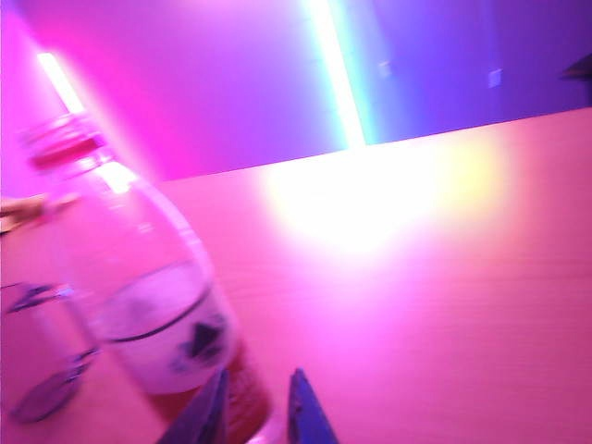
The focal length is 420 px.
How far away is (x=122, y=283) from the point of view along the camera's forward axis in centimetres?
20.4

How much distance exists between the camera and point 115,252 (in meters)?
0.21

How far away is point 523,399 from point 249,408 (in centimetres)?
16.1

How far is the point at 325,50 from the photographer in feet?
6.05

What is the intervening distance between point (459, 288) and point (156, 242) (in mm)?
252

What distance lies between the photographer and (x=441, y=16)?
1.64 meters

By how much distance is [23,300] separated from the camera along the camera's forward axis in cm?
35.3

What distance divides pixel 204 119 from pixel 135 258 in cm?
213.0

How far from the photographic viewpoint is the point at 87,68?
2317 mm

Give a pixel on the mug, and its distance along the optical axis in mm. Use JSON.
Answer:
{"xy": [37, 351], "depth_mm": 352}

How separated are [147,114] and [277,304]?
219.7 cm

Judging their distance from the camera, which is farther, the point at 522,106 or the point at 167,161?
the point at 167,161

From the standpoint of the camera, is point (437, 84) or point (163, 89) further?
point (163, 89)

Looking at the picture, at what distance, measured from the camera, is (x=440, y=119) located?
6.041ft

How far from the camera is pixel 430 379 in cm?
28.2

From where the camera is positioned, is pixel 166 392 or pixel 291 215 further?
pixel 291 215

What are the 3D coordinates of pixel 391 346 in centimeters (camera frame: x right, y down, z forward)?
(6.8, 9.5, 31.8)

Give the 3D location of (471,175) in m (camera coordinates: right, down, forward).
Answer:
(0.213, -0.057, 0.528)
